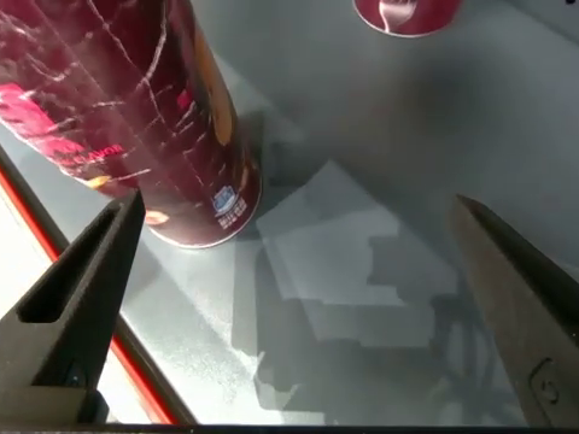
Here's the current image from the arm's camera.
Okay, the can at pixel (113, 109) versus the spot at pixel (392, 82): which one's closer to the camera?
Answer:
The can at pixel (113, 109).
Estimate depth: the spot at pixel (449, 19). (in cm)
Answer:
Estimated at 25cm.
Estimate the camera's range to the spot at pixel (404, 382). (in cm)
Answer:
About 19cm from the camera.
What distance is the spot at pixel (397, 100) from the camera at? (in cm)
Answer:
Around 25cm.
How far do you reckon the can at pixel (113, 109) is from the spot at pixel (392, 82)? (in cm)
Answer:
Straight line: 20cm.
Now find how far the spot at pixel (397, 100) is from the spot at pixel (573, 29). (in cm)
Answer:
Straight line: 12cm.
What distance is there between the spot at pixel (449, 19) and the spot at pixel (341, 277)? (in cm)
Answer:
18cm or so.
How far would I have to move to get from the spot at pixel (103, 145) to the spot at pixel (404, 382) in a straight line? (in cm)
Answer:
That's roughly 17cm.
